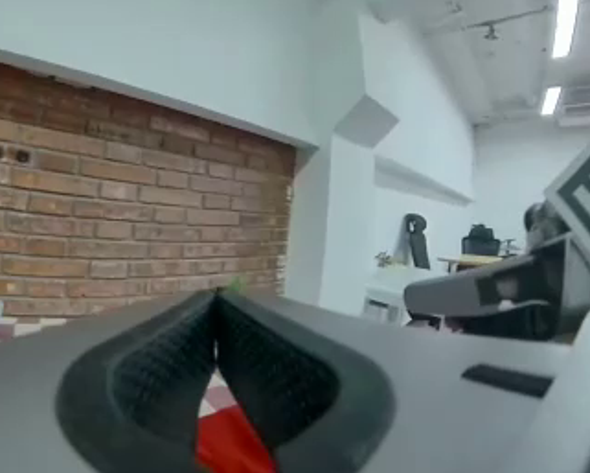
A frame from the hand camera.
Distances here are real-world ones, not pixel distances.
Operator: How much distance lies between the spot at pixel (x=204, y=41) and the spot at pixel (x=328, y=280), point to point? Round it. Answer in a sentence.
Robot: The spot at pixel (x=328, y=280) lies at a distance from the spot at pixel (x=204, y=41) of about 104 cm.
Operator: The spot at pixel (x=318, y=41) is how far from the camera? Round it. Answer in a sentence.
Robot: The spot at pixel (x=318, y=41) is at a depth of 112 cm.
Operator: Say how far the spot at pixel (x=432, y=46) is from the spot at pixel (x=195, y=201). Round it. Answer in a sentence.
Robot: As the crow flies, the spot at pixel (x=432, y=46) to the spot at pixel (x=195, y=201) is 342 cm.
